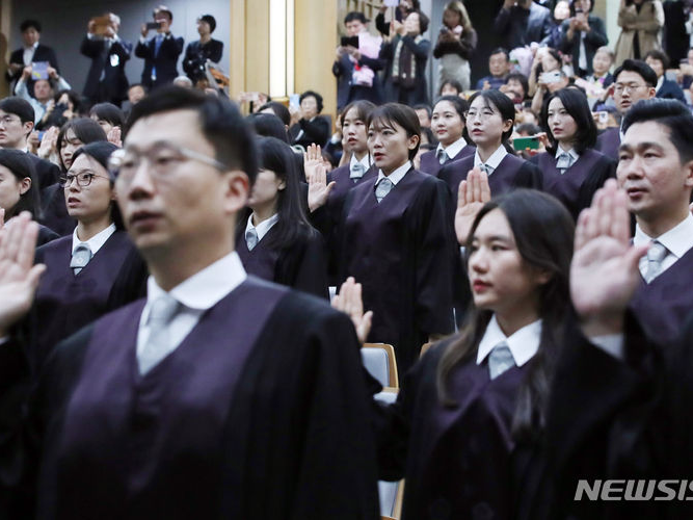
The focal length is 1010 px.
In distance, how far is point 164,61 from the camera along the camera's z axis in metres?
12.4

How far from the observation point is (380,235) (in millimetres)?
5260

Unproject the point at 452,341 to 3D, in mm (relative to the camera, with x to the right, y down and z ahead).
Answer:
(265, 204, 2525)

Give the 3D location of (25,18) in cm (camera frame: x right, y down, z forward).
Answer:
(-515, -388, 1625)

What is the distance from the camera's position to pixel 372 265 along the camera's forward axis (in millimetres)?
5253

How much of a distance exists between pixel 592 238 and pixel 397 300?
11.1ft

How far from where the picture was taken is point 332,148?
9.24m

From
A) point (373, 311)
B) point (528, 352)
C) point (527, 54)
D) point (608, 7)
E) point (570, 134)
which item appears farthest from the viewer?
point (608, 7)

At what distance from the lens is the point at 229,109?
204 cm

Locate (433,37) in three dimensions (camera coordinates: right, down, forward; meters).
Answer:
(1.40, -3.55, 16.14)

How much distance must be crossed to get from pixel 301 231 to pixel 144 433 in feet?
8.80

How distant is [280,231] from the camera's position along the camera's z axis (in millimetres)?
4468

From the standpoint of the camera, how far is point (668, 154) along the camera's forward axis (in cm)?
323

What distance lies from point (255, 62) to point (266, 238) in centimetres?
891

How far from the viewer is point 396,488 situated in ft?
10.6

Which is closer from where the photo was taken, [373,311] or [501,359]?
[501,359]

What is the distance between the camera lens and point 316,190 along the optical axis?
5725 mm

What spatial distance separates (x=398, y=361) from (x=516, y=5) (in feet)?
26.7

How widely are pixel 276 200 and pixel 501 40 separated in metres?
12.9

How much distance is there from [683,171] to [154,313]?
1.96 meters

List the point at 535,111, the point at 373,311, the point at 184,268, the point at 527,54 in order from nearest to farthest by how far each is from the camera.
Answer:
the point at 184,268 < the point at 373,311 < the point at 535,111 < the point at 527,54

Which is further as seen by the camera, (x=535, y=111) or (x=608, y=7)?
(x=608, y=7)

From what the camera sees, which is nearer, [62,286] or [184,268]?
[184,268]
